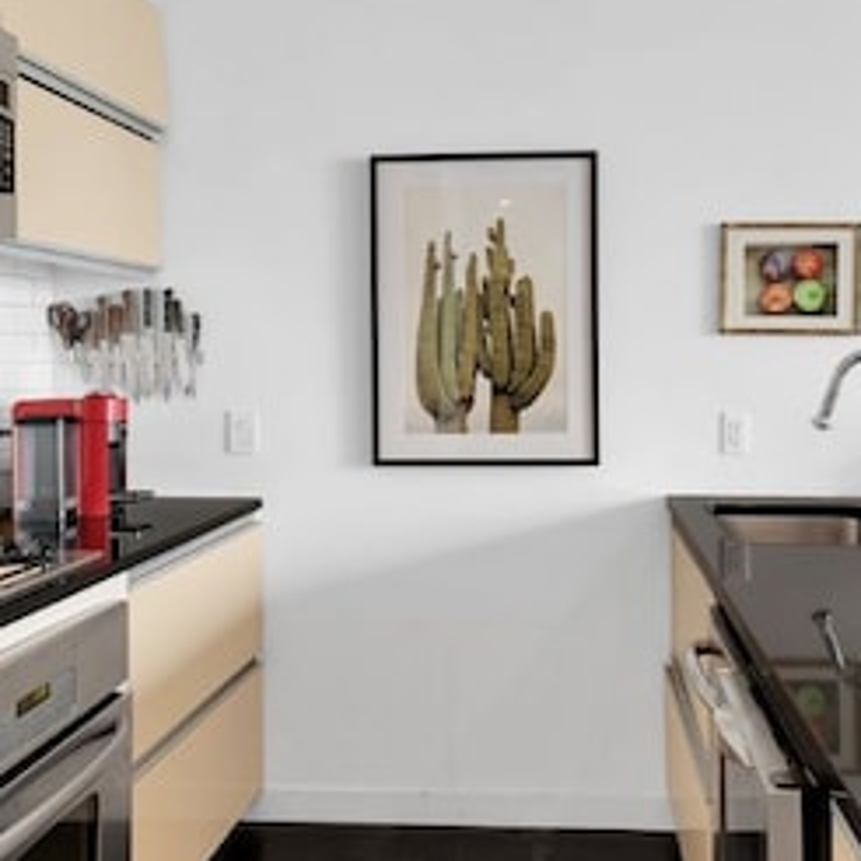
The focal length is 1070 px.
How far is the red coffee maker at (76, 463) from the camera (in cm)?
228.9
